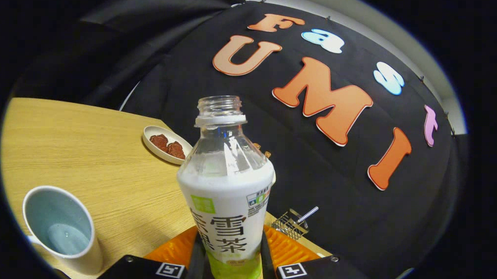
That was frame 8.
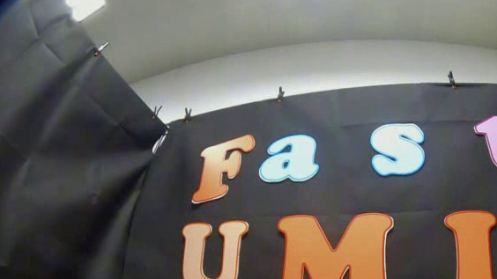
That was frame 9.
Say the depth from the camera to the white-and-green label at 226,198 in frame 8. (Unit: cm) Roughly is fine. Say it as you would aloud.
Seven centimetres.
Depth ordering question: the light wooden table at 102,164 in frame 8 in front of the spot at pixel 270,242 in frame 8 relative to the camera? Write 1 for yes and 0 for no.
0
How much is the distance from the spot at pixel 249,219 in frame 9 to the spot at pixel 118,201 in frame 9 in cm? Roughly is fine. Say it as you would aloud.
Seventy-five centimetres.
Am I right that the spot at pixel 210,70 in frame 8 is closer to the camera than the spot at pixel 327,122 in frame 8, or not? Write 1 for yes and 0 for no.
0
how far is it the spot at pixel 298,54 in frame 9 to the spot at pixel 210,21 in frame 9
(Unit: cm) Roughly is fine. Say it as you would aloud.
Ninety-three centimetres.
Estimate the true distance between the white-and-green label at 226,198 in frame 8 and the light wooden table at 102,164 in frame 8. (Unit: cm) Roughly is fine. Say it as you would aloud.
Thirty centimetres.
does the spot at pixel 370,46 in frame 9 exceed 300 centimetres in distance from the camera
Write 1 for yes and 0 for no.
0
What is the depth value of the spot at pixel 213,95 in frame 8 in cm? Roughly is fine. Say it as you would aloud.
Sixty-seven centimetres.
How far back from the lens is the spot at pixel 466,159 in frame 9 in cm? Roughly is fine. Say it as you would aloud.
Seventy-one centimetres.
